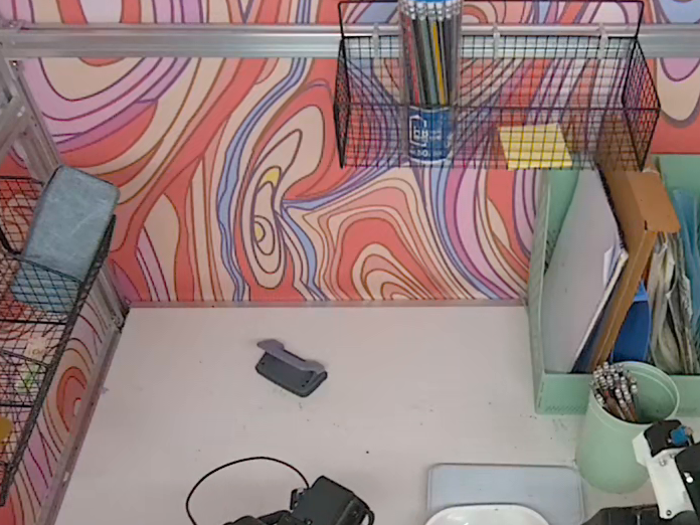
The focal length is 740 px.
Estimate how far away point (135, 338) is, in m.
1.210
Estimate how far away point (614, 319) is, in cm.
94.3
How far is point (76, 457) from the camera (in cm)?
106.3
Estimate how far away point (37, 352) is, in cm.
81.9
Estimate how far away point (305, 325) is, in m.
1.251
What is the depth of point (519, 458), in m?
1.041
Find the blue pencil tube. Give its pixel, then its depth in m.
(430, 56), 0.770 m
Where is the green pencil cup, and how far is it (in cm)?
(626, 399), 89.3 cm
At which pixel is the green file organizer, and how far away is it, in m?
(688, 264), 0.948 m
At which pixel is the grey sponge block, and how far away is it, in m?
(75, 211), 0.823 m
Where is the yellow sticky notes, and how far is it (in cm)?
(543, 144), 92.7 cm
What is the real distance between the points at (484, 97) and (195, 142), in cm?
40.6
